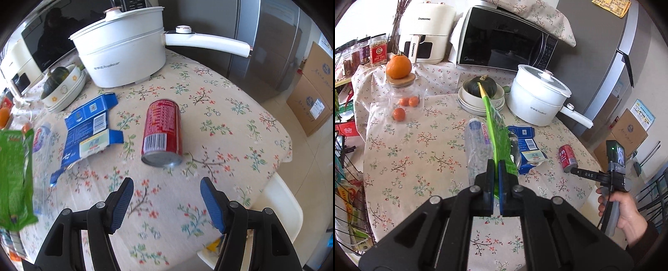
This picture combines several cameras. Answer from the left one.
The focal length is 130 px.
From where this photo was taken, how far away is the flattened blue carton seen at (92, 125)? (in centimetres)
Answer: 22.2 centimetres or so.
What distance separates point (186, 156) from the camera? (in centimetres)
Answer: Estimated at 18.0 centimetres.
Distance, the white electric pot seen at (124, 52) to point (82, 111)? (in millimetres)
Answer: Roughly 153 millimetres in a straight line.
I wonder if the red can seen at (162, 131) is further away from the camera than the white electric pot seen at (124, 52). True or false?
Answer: False.
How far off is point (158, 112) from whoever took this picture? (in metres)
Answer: Around 0.159 metres.
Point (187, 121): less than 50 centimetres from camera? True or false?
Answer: True.
